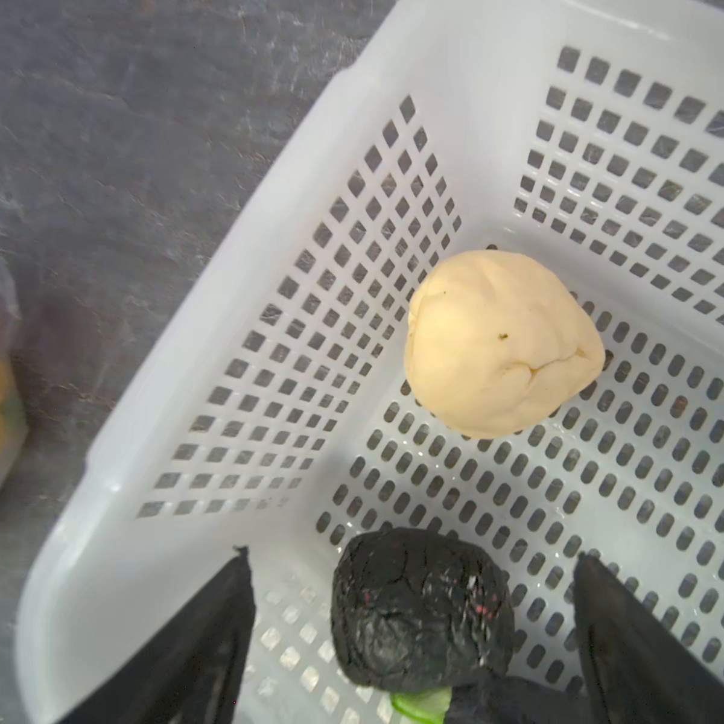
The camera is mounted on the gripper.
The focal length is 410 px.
The camera is separated from the dark avocado @ (417, 616) by 5.7 in.
Before approaching the dark avocado @ (417, 616), the arm must first move 0.1 in right and 2.2 in down.
